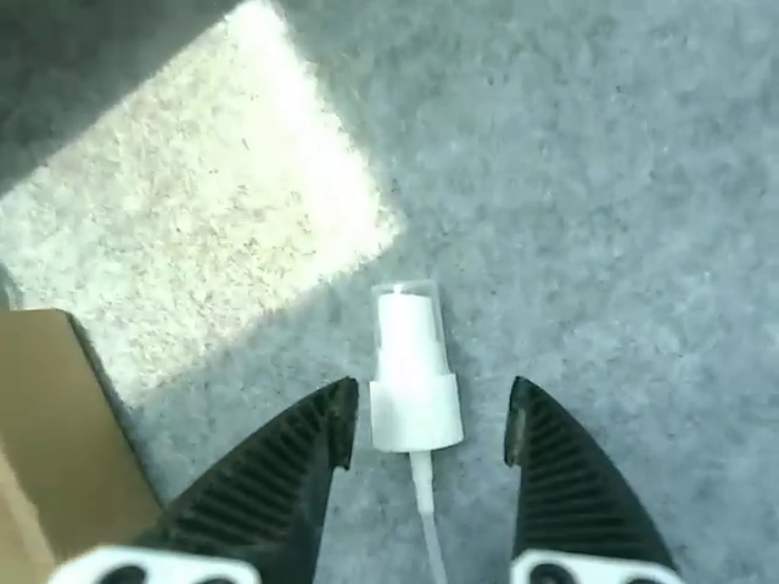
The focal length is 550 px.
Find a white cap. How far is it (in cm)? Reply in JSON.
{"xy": [415, 402], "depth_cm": 13.6}
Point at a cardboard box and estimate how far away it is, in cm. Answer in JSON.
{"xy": [77, 493], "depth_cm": 13.7}
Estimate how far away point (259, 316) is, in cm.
15.6
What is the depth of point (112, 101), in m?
0.16
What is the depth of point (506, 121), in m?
0.14
